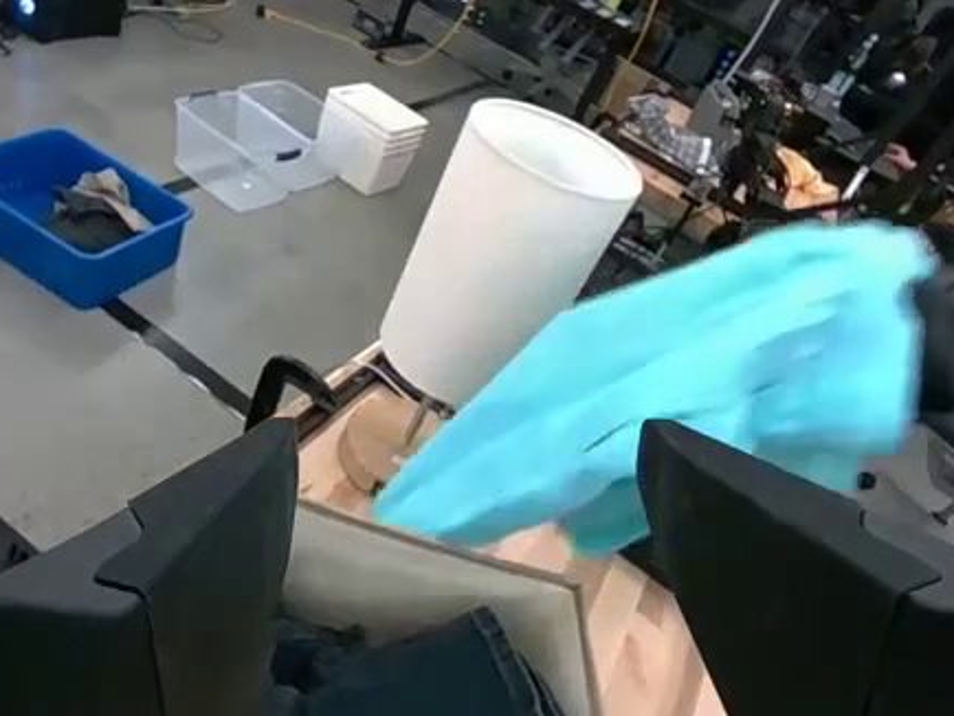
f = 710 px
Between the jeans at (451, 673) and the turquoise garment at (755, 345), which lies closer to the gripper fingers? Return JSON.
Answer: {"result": "turquoise garment"}
